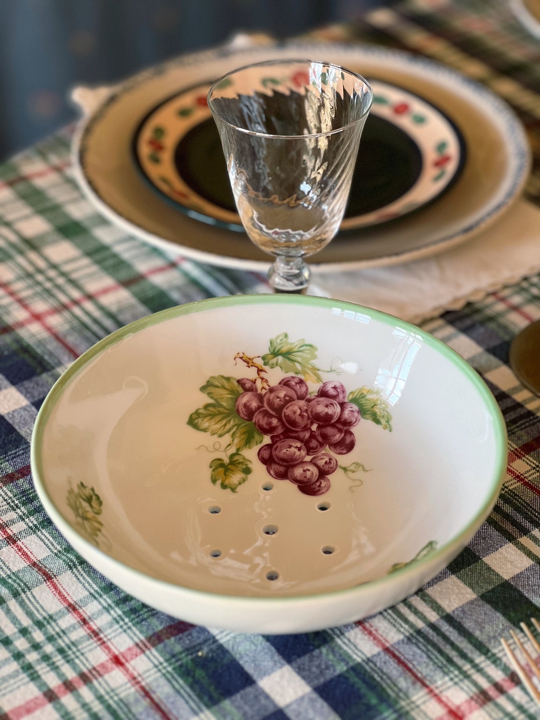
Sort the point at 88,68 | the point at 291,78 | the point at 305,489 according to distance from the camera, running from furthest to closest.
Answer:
the point at 88,68
the point at 291,78
the point at 305,489

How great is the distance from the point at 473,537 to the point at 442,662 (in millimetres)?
86

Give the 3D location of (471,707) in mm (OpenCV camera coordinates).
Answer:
(103, 178, 390)

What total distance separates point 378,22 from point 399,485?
2.70 feet

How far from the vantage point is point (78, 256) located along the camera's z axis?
0.72 m

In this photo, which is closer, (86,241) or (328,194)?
(328,194)

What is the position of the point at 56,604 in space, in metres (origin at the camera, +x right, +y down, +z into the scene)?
(-0.12, 0.14, 0.44)

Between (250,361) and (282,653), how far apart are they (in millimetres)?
195

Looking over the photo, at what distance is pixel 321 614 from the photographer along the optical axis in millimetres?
349

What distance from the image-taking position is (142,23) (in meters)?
1.89

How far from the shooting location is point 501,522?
483 mm

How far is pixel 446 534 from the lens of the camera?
15.9 inches

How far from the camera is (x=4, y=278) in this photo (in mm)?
697

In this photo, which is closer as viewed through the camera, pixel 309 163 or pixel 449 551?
pixel 449 551

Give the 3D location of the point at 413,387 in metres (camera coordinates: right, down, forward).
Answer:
(0.09, 0.02, 0.49)

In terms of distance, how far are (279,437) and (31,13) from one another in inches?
61.9

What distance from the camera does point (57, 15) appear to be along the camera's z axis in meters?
1.75

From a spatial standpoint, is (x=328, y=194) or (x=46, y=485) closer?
(x=46, y=485)

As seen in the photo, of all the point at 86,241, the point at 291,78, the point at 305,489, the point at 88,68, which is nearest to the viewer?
the point at 305,489

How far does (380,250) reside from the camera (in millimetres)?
669

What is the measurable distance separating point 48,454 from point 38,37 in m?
1.62

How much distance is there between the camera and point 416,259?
0.67 metres

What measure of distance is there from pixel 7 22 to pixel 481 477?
66.8 inches
